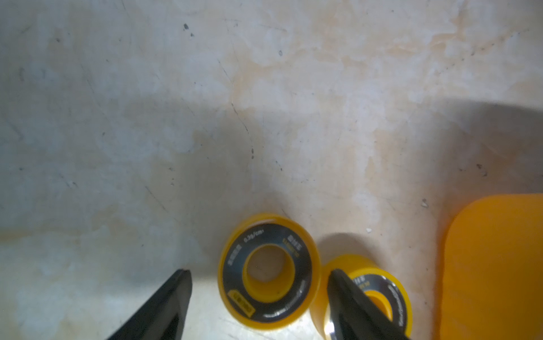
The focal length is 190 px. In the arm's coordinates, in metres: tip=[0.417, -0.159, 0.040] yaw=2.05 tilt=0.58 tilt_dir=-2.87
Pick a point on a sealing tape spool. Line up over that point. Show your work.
Sealing tape spool: pixel (264, 305)
Going straight down, the gripper lands at: (259, 260)
Error right in the picture ≈ 0.002 m
Error up in the picture ≈ -0.017 m
Picture right, in the arm's axes = (cos(yaw), sin(yaw)) = (cos(2.05), sin(2.05)) = (-0.461, 0.887)
Picture up, in the arm's axes = (-sin(yaw), cos(yaw)) = (-0.887, -0.461)
Move = error right · picture right + error up · picture up = 0.002 · (-0.461, 0.887) + (-0.017) · (-0.887, -0.461) = (0.014, 0.010) m
Goal = tip + move = (0.417, -0.159) + (0.014, 0.010) = (0.431, -0.149) m
Length of the move = √(0.014² + 0.010²) = 0.017 m
Already lined up (within 0.02 m)? 0.017 < 0.02, so yes
